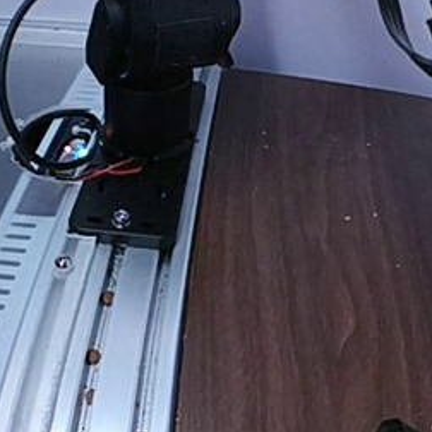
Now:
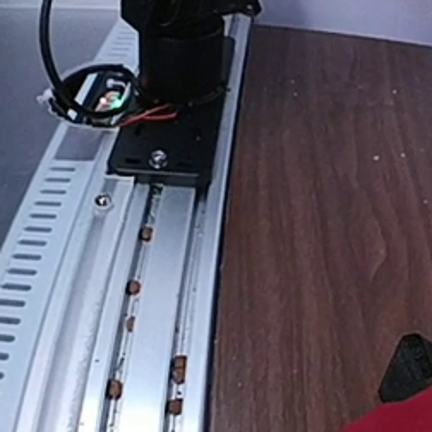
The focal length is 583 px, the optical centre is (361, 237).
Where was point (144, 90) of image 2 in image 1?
[109, 141]
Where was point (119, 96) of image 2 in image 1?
[84, 145]
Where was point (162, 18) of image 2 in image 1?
[118, 69]
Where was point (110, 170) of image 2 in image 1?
[71, 229]
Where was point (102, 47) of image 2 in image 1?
[68, 90]
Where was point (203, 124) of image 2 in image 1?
[168, 179]
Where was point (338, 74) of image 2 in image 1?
[311, 124]
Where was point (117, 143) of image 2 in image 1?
[79, 198]
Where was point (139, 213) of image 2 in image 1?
[101, 276]
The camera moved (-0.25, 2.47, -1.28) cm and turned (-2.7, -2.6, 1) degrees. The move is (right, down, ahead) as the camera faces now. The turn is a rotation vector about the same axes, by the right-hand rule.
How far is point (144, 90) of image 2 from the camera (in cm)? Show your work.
In image 1: (109, 141)
Lens distortion: too large to triangulate
Estimated depth ≈ 39.0 cm
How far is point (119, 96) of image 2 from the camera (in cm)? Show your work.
In image 1: (84, 145)
Lens distortion: too large to triangulate
Estimated depth ≈ 41.3 cm
